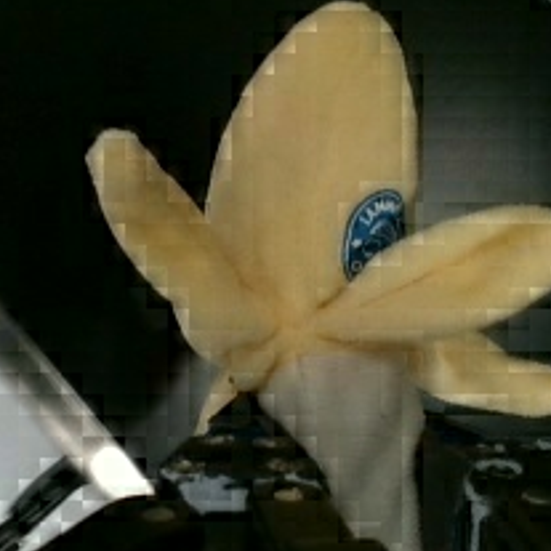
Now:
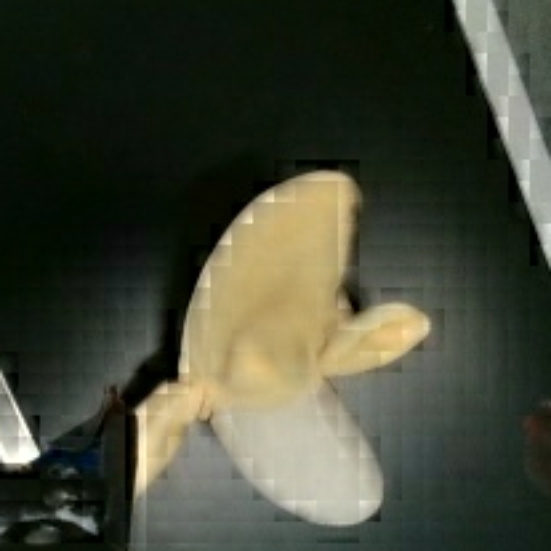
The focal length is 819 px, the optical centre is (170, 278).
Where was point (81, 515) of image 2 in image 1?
on the gripper
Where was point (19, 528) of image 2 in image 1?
on the gripper
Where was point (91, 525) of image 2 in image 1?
on the gripper
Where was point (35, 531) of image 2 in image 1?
on the gripper
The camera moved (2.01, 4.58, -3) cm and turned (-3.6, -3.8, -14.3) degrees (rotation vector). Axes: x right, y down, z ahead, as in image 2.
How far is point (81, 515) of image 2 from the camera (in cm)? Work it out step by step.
Same point in image 1: it moves with the camera, so can't triangulate
Estimated depth ≈ 10.8 cm
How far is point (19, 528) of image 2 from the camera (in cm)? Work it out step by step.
Same point in image 1: it moves with the camera, so can't triangulate
Estimated depth ≈ 10.2 cm
